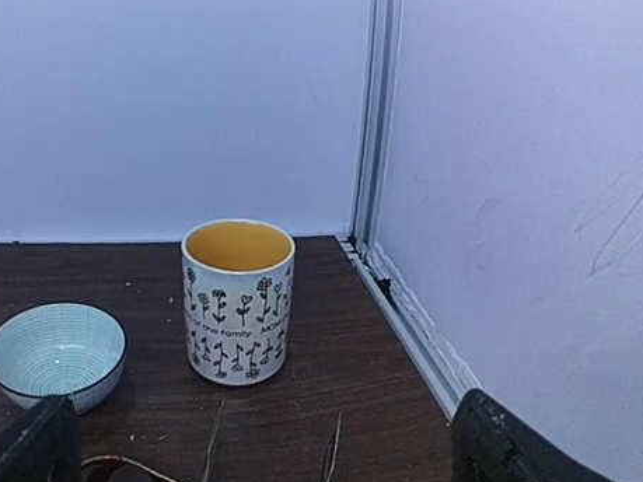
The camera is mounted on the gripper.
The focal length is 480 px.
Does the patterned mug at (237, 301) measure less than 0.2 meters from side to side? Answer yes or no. Yes.
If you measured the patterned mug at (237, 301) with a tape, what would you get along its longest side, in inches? 6 inches.
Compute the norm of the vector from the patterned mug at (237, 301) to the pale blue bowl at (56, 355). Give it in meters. 0.17 meters.
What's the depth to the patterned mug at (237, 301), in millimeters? 335 millimeters.
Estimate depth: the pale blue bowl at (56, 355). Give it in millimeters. 360 millimeters.
